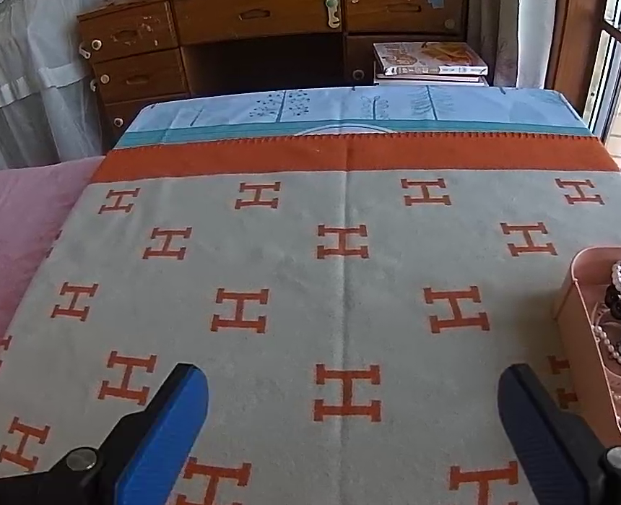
Estimate the distance between the camera and the orange-and-grey H-pattern blanket at <345, 324>. Measure in cm.

It's 34 centimetres away.

Estimate the distance between the camera and the wooden desk at <266, 28>. Measure in cm.

It's 115 centimetres away.

Estimate the distance between the camera and the spot at pixel <456, 418>. Measure in cm.

It's 27 centimetres away.

Estimate the distance between the camera and the spot at pixel <484, 276>. Measure in cm.

It's 35 centimetres away.

Estimate the distance between the camera and the spot at pixel <92, 22>. Measure in cm.

It's 114 centimetres away.

Estimate the distance between the camera and the spot at pixel <521, 28>. Measure in cm.

It's 81 centimetres away.

